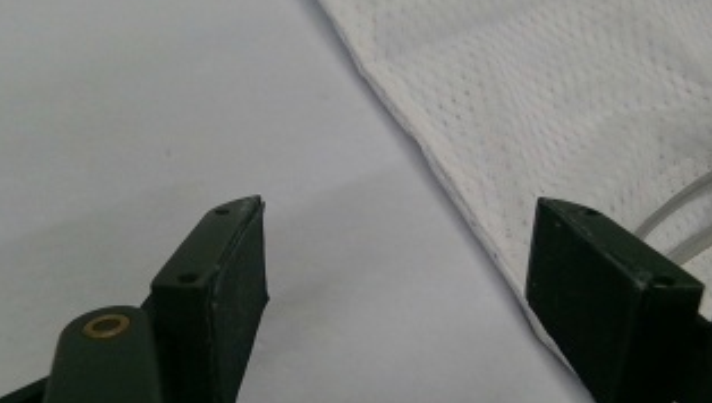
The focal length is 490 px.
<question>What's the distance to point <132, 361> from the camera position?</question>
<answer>6.1 centimetres</answer>
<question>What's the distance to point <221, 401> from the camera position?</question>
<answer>7.4 centimetres</answer>
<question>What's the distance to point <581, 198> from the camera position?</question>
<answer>18.2 centimetres</answer>
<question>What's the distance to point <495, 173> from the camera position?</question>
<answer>18.0 centimetres</answer>
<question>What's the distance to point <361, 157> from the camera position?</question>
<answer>17.1 centimetres</answer>
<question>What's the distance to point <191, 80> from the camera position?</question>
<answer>16.5 centimetres</answer>
